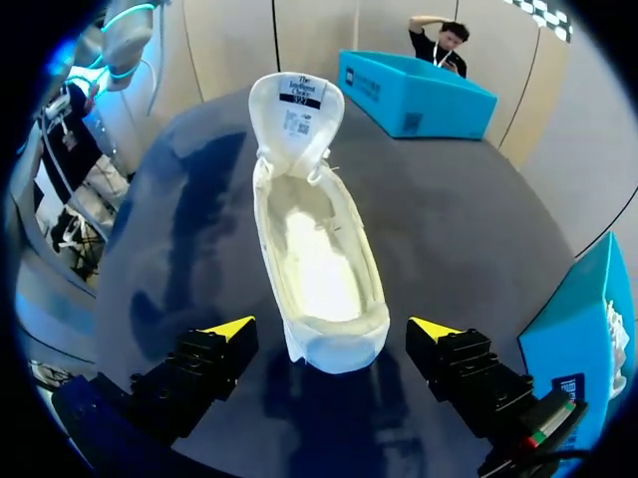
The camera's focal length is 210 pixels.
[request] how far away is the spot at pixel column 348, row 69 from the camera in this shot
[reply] Roughly 424 millimeters
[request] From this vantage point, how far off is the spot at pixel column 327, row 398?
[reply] Roughly 159 millimeters
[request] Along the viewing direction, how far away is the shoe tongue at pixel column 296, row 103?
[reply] Roughly 138 millimeters
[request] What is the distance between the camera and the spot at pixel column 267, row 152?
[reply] Roughly 159 millimeters
